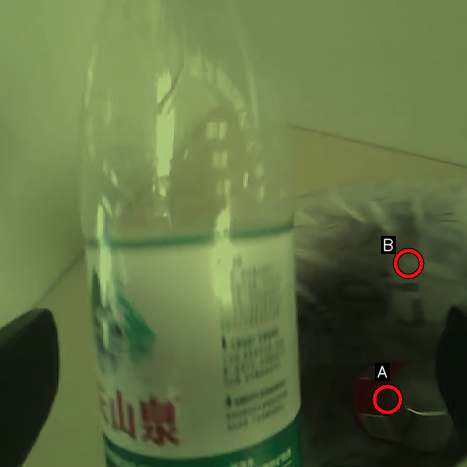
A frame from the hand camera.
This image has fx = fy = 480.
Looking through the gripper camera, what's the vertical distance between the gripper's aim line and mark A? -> 6.4 inches down
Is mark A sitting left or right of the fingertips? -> right
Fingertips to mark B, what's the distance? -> 10.0 inches
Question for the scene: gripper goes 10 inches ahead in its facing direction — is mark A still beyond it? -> no
